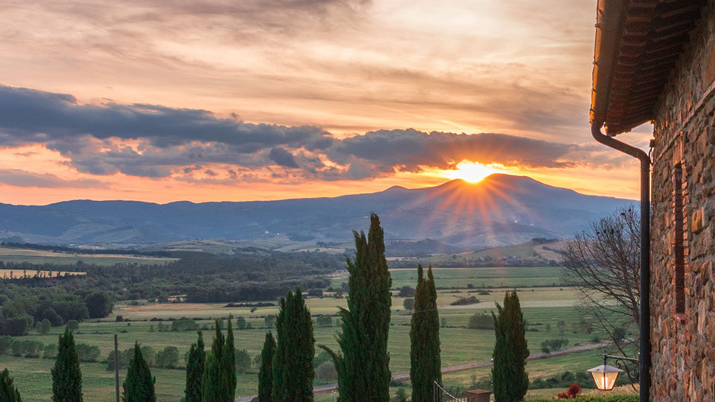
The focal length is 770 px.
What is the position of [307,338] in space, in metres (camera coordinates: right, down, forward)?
(-1.34, 4.02, 22.29)

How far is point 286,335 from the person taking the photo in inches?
873

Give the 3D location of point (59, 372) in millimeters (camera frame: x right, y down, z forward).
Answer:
(-9109, 5428, 25153)

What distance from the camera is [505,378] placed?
71.4 ft

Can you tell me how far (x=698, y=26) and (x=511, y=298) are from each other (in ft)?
62.7

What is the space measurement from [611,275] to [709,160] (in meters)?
20.1

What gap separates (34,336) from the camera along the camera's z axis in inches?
2693

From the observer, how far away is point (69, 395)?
2531 cm

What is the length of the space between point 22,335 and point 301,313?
51965 mm

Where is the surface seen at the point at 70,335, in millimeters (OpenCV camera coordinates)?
(-8539, 4196, 24597)

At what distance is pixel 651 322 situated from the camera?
22.7 ft

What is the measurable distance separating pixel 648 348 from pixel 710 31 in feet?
13.5

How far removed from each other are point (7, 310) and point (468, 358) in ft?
128

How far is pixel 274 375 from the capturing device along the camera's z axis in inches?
895

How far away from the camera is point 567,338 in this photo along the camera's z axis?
212ft

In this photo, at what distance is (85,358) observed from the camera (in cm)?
5910

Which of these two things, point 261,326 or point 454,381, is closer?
point 454,381

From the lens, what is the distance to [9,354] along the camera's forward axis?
63.6 metres

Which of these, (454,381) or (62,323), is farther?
(62,323)

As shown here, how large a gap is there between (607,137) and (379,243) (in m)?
14.9
